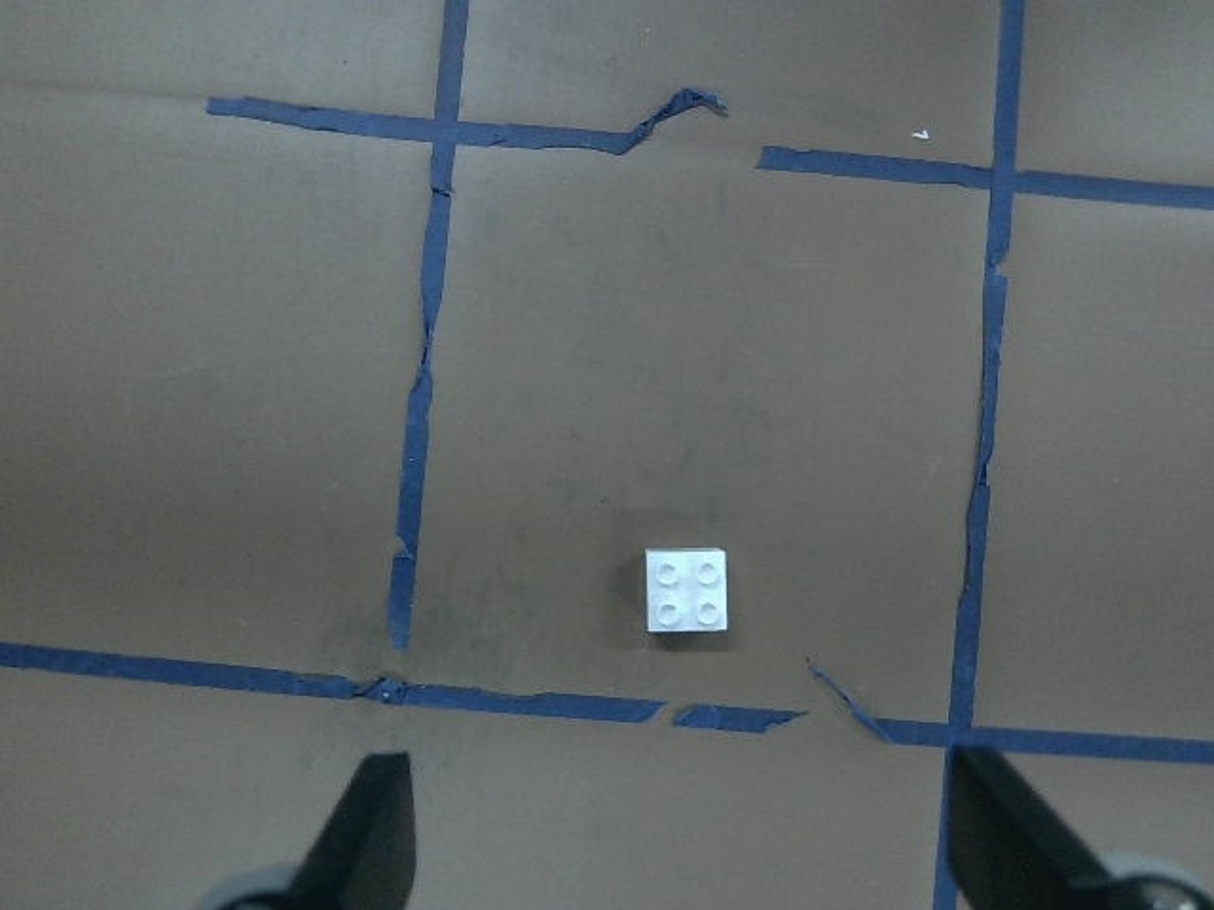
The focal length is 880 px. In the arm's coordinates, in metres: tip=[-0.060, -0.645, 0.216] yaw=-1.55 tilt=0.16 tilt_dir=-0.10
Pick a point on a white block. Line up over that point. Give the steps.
White block: at (685, 579)
Where the gripper would land: (633, 625)
Offset right in the image ≈ 0.020 m
Offset up in the image ≈ 0.021 m
Image right, in the arm's axes = (cos(yaw), sin(yaw)) = (cos(-1.55), sin(-1.55)) = (0.021, -1.000)
Image up, in the arm's axes = (-sin(yaw), cos(yaw)) = (1.000, 0.021)
Move = offset right × image right + offset up × image up = 0.020 × (0.021, -1.000) + 0.021 × (1.000, 0.021) = (0.021, -0.020) m
Target = tip + move = (-0.060, -0.645) + (0.021, -0.020) = (-0.039, -0.665) m
Length of the move = √(0.021² + (-0.020)²) = 0.029 m
Lined up to begin with (within 0.02 m)? 0.029 ≥ 0.02, so no
